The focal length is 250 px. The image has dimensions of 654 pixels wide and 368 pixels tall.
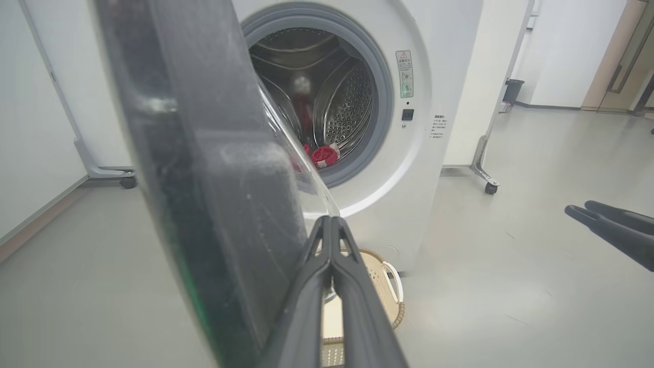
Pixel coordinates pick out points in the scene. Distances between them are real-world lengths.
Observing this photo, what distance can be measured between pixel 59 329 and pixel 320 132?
2.512 ft

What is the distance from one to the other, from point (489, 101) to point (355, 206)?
87.2cm

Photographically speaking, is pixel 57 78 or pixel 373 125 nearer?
pixel 373 125

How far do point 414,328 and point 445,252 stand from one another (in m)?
0.33

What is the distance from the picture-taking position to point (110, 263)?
0.60 m

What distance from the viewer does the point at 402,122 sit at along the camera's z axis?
1.476ft

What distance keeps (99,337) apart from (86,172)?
2.610 ft

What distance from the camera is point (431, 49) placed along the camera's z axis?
1.232 feet

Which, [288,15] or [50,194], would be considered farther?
[50,194]

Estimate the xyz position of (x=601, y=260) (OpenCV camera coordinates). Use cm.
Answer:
(108.4, 25.5, 93.3)

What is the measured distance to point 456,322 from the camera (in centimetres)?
64.0

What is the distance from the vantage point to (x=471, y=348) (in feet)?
1.93

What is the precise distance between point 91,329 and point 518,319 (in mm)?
1029

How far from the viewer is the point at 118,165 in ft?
3.19

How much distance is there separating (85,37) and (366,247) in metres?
1.06

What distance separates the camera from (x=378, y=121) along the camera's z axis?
1.492ft

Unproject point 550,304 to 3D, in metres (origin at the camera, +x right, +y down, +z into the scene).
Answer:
(0.674, 0.331, 0.729)

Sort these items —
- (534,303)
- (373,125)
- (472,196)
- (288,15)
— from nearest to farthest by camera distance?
(288,15) < (373,125) < (534,303) < (472,196)

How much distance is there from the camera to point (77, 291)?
52.6 centimetres

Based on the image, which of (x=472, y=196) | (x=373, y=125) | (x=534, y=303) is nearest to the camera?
(x=373, y=125)

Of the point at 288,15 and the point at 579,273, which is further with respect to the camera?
the point at 579,273

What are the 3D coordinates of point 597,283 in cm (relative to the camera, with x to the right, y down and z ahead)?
(94.6, 30.7, 82.6)

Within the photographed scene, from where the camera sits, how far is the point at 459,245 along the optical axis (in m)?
0.89
